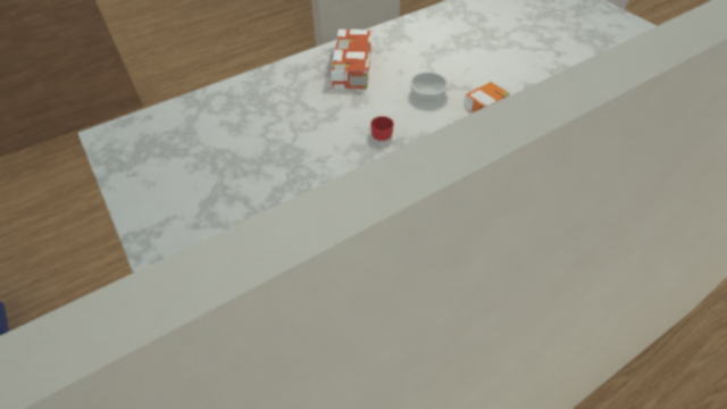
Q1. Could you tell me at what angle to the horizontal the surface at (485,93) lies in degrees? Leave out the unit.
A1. 0

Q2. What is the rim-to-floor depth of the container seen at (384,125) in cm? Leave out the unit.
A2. 2.6

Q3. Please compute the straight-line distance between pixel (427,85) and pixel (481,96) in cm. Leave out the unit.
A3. 13.5

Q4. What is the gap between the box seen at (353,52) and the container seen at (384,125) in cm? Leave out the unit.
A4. 13.6

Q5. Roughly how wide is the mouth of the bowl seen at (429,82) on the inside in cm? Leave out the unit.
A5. 7.8

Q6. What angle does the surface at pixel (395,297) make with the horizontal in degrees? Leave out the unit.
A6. 90

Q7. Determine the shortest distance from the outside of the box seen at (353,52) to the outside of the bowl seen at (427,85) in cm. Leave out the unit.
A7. 9.8

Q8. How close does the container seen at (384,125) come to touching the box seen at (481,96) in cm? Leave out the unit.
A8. 18.4

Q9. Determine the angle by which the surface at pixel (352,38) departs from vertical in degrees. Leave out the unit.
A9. 90

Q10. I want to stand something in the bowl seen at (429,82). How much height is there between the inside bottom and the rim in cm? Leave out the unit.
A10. 3.0

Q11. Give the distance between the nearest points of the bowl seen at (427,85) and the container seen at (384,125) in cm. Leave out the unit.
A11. 10.6

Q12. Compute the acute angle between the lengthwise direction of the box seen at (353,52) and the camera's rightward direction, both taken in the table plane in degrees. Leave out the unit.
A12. 86

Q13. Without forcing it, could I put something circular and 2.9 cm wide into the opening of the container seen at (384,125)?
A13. yep

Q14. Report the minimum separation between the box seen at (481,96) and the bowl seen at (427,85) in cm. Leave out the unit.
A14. 4.3

